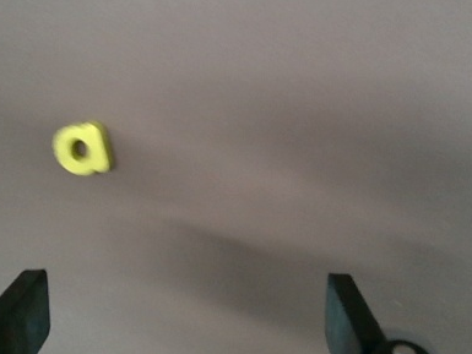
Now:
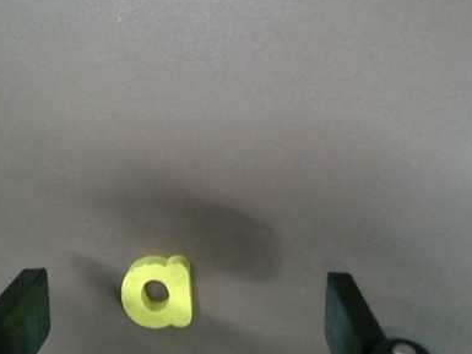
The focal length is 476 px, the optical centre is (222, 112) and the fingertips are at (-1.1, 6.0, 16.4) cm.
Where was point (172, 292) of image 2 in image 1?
[92, 149]
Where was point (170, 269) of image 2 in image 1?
[87, 131]
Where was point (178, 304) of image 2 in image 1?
[97, 157]
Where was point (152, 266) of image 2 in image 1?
[74, 129]
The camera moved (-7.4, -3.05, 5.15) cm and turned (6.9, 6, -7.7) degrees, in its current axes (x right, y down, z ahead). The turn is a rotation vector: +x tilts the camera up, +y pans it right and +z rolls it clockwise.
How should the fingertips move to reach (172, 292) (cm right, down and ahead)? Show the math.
Same point in image 1: (92, 149)
Lens distortion: small
Without the rotation = (92, 149) rotated by (-6.9, -6, 7.7) degrees = (26, 187)
Disparity in x = 26 - 172 = -146 px
Pixels from centre = 26 - 222 = -196 px
Depth = (focal length × move right - pixels from centre × move ahead) / disparity = (476 × (-7.4) - (-196) × 5.15) / (-146) = (-3522.4 - (-1009.4)) / (-146) = -2513 / (-146) = 17.2 cm
Right of the camera = (x - centre x) × depth / focal length = (172 - 222) × 17.2 / 476 = -1.8 cm
Down from the camera = (y - centre y) × depth / focal length = (292 - 112) × 17.2 / 476 = 6.5 cm
Offset = (right, down, depth) - fingertips = (-1.8, 6.5, 17.2) - (-1.1, 6.0, 16.4) = (-0.7, 0.5, 0.8) cm
Between the fingers? maybe
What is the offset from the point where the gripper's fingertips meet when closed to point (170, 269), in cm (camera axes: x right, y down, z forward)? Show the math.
Same point in image 1: (87, 131)
Lens distortion: small
Without the rotation = (87, 131) rotated by (-6.9, -6, 7.7) degrees = (24, 168)
Disparity in x = 24 - 170 = -146 px
Pixels from centre = 24 - 222 = -198 px
Depth = (focal length × move right - pixels from centre × move ahead) / disparity = (476 × (-7.4) - (-198) × 5.15) / (-146) = (-3522.4 - (-1019.7)) / (-146) = -2502.7 / (-146) = 17.1 cm
Right of the camera = (x - centre x) × depth / focal length = (170 - 222) × 17.1 / 476 = -1.9 cm
Down from the camera = (y - centre y) × depth / focal length = (269 - 112) × 17.1 / 476 = 5.6 cm
Offset = (right, down, depth) - fingertips = (-1.9, 5.6, 17.1) - (-1.1, 6.0, 16.4) = (-0.8, -0.4, 0.7) cm
Between the fingers? maybe
